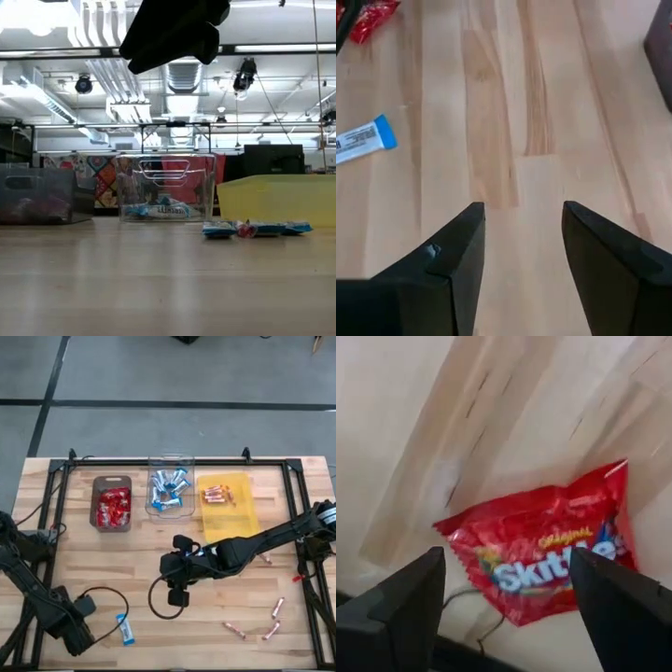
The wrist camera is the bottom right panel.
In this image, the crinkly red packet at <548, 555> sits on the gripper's right.
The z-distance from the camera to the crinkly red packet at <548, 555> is 124 mm.
